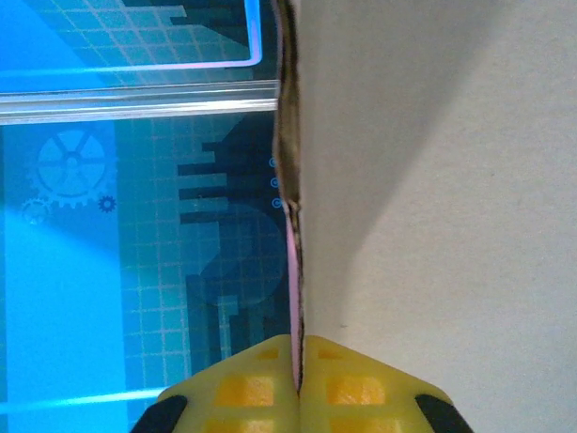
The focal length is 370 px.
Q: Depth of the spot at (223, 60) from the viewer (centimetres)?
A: 56.2
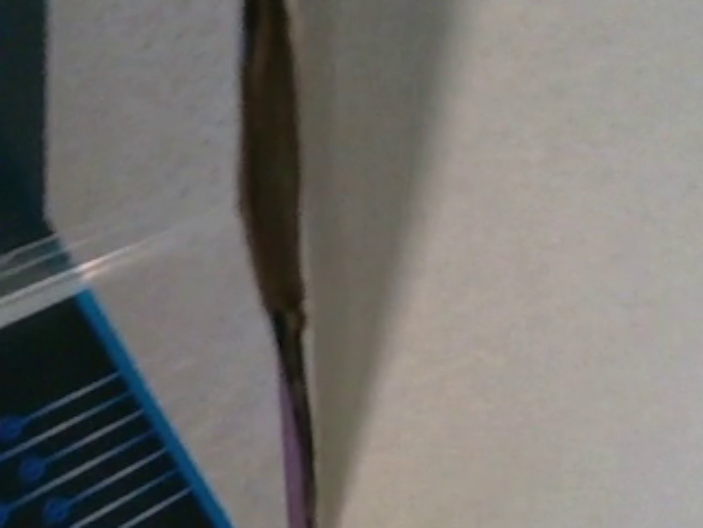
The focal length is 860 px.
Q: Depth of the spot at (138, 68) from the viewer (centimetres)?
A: 40.1
